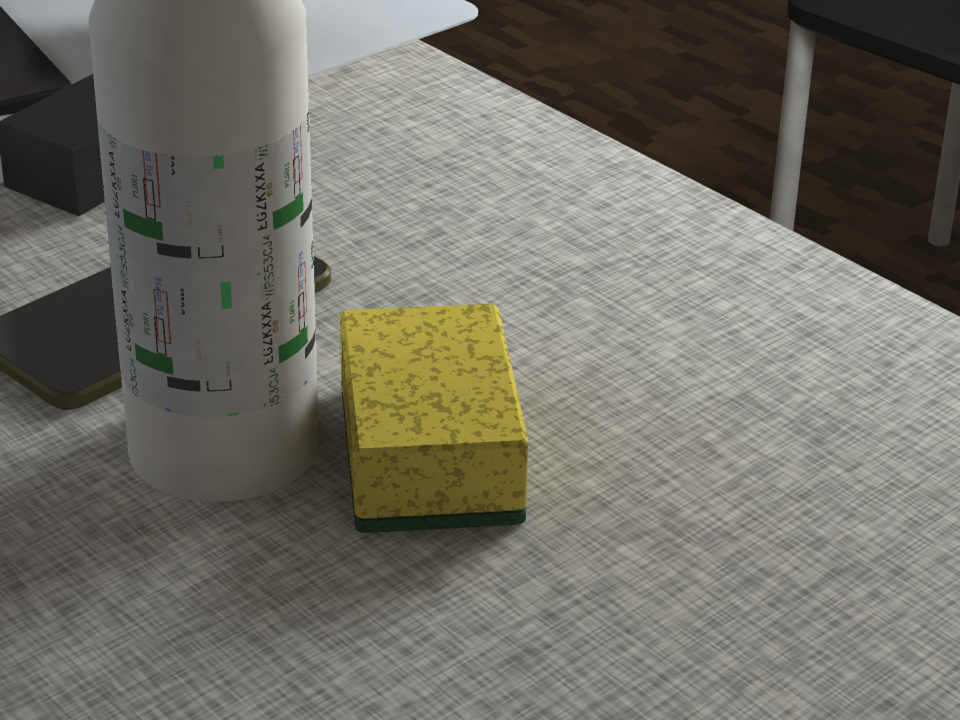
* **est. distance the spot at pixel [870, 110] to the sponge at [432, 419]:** 2363 mm
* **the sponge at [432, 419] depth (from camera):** 788 mm
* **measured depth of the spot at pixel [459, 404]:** 797 mm
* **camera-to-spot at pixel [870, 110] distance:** 3045 mm
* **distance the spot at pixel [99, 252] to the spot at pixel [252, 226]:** 236 mm
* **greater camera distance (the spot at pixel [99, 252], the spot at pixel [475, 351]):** The spot at pixel [99, 252]
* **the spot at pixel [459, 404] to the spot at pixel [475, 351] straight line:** 38 mm
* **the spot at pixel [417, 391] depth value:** 804 mm
